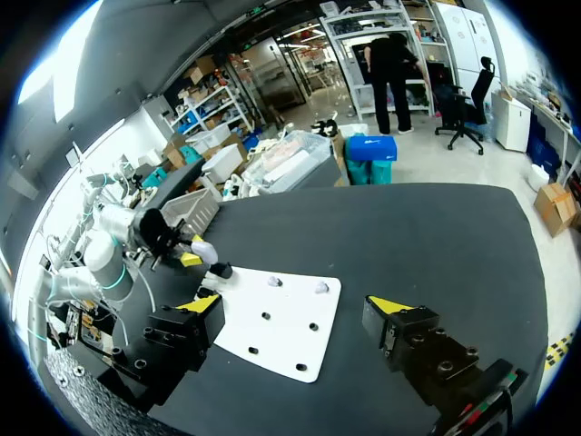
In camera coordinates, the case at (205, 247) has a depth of 31 centimeters.
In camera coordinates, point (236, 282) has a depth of 35 centimeters.
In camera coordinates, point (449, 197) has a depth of 28 centimeters.
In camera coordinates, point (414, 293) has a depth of 22 centimeters.
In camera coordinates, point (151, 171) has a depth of 337 centimeters.
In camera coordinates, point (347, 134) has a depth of 135 centimeters.
